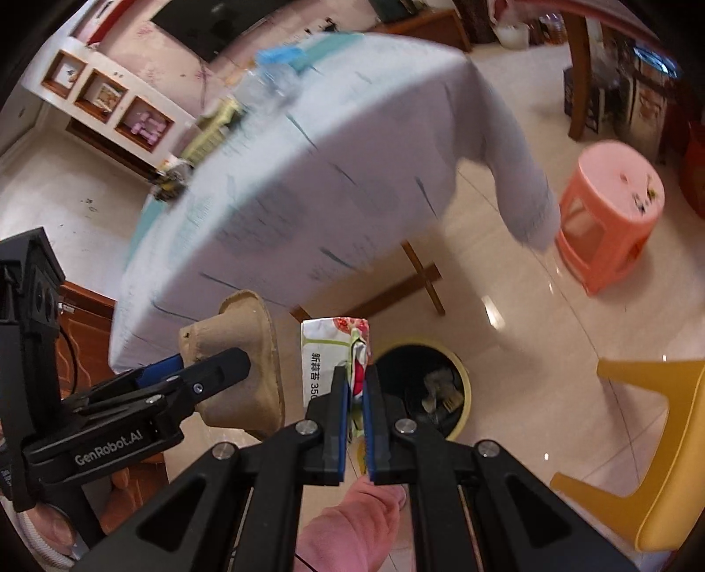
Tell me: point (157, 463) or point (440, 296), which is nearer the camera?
That would be point (440, 296).
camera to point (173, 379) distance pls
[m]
The camera is 0.100 m from point (173, 379).
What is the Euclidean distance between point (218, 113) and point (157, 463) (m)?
They're about 2.073 m apart.
